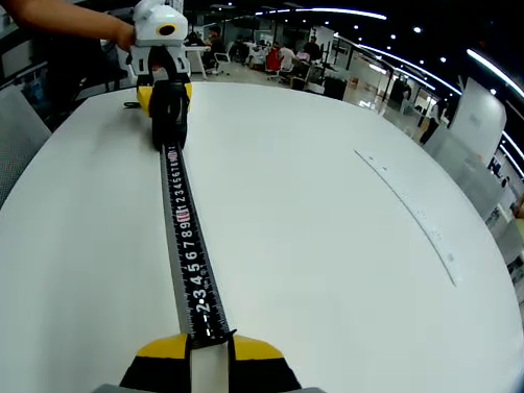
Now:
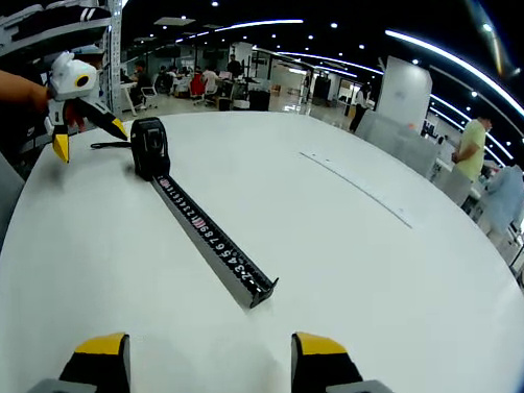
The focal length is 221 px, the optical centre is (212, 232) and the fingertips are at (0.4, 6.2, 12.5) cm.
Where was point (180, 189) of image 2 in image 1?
[183, 166]
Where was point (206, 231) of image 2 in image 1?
[185, 229]
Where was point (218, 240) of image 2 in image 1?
[192, 246]
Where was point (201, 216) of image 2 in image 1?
[190, 208]
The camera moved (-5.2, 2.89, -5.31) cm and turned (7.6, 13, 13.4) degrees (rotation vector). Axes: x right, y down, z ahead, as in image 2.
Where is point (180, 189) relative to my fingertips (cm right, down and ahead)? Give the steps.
Same point in image 1: (183, 166)
Lens distortion: small
Without the rotation = (183, 166) rotated by (-7.6, -13, -13.4) degrees = (120, 208)
Disparity in x = 120 - 180 = -60 px
Pixels from centre = 120 - 212 = -92 px
Depth = (focal length × move right - pixels from centre × move ahead) / disparity = (221 × (-5.2) - (-92) × (-5.31)) / (-60) = (-1149.2 - 488.52) / (-60) = -1637.72 / (-60) = 27.3 cm
Right of the camera ≈ -4.1 cm
Down from the camera ≈ -5.4 cm
Offset = (right, down, depth) - fingertips = (-4.1, -5.4, 27.3) - (0.4, 6.2, 12.5) = (-4.5, -11.6, 14.8) cm
If I closed now, would that point be between the fingertips? no
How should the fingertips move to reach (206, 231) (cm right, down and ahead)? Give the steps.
Same point in image 1: (185, 229)
Lens distortion: small
Without the rotation = (185, 229) rotated by (-7.6, -13, -13.4) degrees = (135, 272)
Disparity in x = 135 - 206 = -71 px
Pixels from centre = 135 - 212 = -77 px
Depth = (focal length × move right - pixels from centre × move ahead) / disparity = (221 × (-5.2) - (-77) × (-5.31)) / (-71) = (-1149.2 - 408.87) / (-71) = -1558.07 / (-71) = 21.9 cm
Right of the camera = (x - centre x) × depth / focal length = (206 - 212) × 21.9 / 221 = -0.6 cm
Down from the camera = (y - centre y) × depth / focal length = (231 - 232) × 21.9 / 221 = -0.1 cm
Offset = (right, down, depth) - fingertips = (-0.6, -0.1, 21.9) - (0.4, 6.2, 12.5) = (-1.0, -6.3, 9.4) cm
If I closed now, would that point be between the fingertips? no
